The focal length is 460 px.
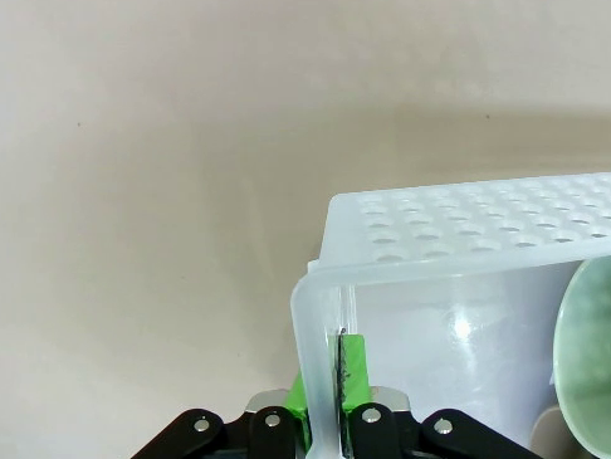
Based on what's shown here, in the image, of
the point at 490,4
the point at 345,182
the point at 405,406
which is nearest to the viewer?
the point at 405,406

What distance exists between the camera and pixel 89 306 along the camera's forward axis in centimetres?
24.1

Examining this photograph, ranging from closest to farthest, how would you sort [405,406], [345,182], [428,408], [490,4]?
[405,406]
[490,4]
[345,182]
[428,408]

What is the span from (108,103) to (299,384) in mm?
150

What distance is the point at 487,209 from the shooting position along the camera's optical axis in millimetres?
126

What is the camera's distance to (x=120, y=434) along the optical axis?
0.954ft

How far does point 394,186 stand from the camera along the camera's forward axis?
18.9 cm

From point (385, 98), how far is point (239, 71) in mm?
60

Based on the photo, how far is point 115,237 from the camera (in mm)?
218

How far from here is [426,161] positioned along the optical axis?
18.4cm

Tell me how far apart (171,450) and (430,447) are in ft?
0.194

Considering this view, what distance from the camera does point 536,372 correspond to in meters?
0.204

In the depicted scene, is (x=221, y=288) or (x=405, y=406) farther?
(x=221, y=288)

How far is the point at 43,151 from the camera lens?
203 mm

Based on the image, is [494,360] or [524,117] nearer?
[524,117]

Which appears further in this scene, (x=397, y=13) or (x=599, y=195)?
(x=397, y=13)

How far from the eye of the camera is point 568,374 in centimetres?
17.8

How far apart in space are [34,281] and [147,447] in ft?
0.638

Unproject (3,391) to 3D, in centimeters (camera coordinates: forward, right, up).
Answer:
(29.8, -24.7, -13.2)

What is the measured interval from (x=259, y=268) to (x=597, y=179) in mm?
153

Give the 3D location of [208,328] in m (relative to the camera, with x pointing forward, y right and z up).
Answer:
(0.235, -0.052, -0.053)

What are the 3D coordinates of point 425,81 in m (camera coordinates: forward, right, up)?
(0.171, 0.048, 0.059)

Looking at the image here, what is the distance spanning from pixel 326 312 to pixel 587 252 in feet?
0.221
